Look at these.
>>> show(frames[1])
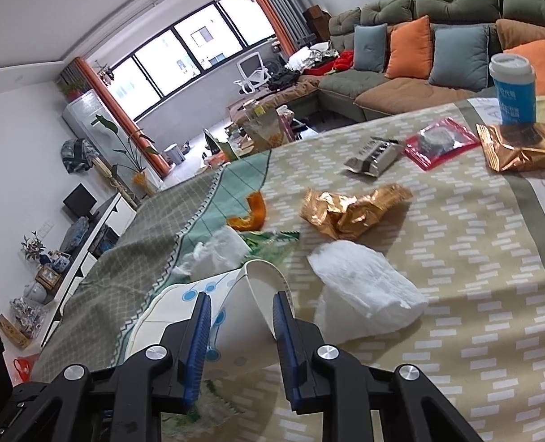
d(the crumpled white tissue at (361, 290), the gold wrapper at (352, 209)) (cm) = 8
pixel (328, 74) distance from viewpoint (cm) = 207
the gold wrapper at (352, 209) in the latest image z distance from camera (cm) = 21
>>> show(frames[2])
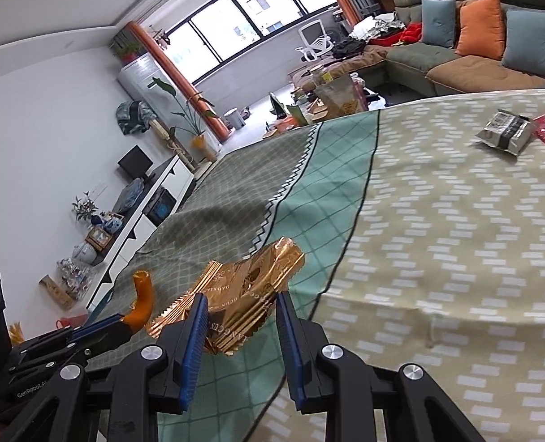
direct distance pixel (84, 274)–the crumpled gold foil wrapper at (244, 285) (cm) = 195
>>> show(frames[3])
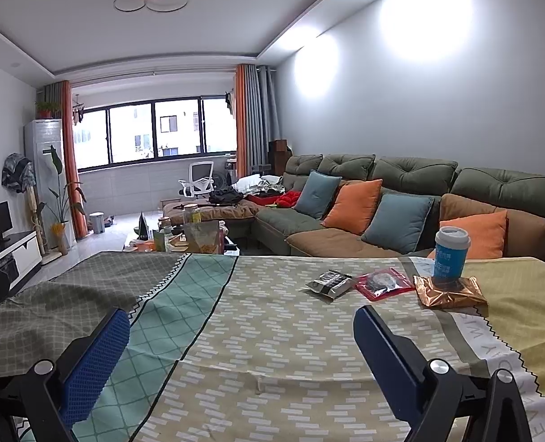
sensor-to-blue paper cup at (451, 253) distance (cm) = 34
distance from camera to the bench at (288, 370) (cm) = 22
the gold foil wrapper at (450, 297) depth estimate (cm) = 29
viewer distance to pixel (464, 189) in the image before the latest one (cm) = 17
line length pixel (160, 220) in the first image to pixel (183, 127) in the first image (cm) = 461
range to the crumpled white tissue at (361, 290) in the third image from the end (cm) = 14
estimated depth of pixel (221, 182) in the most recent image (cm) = 456
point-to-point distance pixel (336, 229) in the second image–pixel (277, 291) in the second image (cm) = 11
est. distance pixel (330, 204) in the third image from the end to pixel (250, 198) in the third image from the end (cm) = 11
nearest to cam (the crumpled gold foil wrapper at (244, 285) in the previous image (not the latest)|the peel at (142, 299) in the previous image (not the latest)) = crumpled gold foil wrapper
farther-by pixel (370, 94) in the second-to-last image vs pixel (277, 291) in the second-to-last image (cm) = 107
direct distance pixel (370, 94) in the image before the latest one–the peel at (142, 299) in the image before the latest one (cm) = 135
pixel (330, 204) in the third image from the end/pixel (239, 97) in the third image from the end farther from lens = pixel (239, 97) in the third image from the end
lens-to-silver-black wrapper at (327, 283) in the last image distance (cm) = 36
